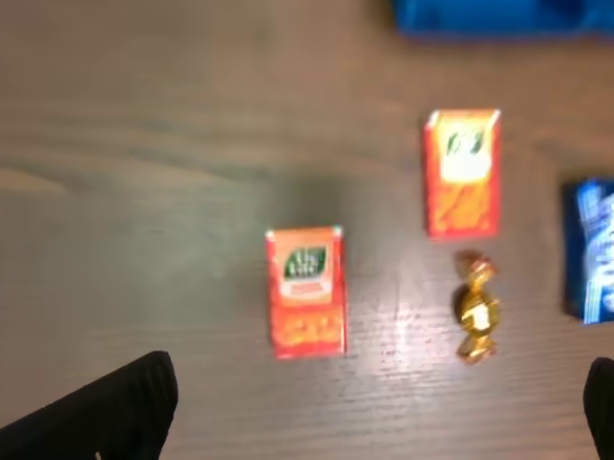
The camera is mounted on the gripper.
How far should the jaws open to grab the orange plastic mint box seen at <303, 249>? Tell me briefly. Around 3.7 centimeters, I'd say.
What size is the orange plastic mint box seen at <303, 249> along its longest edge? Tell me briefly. 6.4 centimeters or so.
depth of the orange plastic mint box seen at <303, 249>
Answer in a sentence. The depth is 21.3 centimeters.
